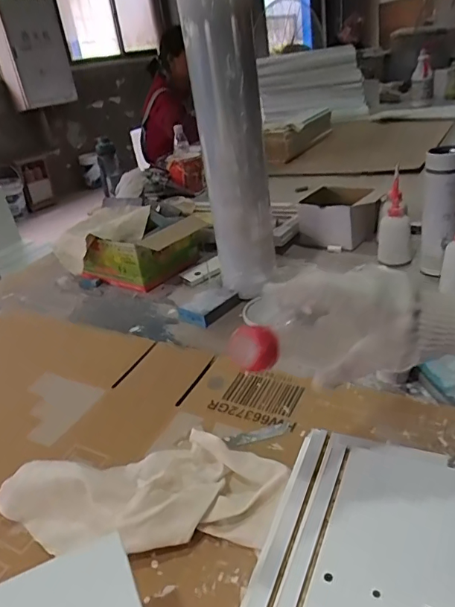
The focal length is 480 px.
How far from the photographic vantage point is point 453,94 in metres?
2.320

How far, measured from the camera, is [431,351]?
0.357 metres

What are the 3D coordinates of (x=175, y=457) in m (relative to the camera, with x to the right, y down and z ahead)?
(-0.059, 0.176, 0.541)

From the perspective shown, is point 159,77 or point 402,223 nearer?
point 402,223

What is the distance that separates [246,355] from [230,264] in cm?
59.1

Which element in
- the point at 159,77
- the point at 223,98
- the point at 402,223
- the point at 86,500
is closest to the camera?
the point at 86,500

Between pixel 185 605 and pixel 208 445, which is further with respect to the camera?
pixel 208 445

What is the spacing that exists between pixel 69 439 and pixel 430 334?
512 mm

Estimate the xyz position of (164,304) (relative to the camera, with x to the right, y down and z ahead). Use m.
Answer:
(-0.124, 0.002, 0.935)

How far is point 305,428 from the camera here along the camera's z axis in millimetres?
583

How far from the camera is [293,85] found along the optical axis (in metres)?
2.107

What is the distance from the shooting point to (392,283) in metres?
0.366

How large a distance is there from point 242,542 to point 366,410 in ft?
0.712

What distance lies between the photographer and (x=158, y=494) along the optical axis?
47.3 cm

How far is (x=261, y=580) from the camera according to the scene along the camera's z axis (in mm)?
353

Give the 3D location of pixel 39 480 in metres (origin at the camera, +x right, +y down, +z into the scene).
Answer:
(-0.200, 0.188, 0.504)

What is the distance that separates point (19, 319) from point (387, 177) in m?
1.166

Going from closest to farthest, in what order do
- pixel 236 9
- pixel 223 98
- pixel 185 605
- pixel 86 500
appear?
pixel 185 605 < pixel 86 500 < pixel 236 9 < pixel 223 98

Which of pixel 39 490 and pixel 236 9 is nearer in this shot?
pixel 39 490

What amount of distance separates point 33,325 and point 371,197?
742 millimetres

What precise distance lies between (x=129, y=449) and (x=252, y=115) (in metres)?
0.532

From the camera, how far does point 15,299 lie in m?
1.042

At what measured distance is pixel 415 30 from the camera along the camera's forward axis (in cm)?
245.6
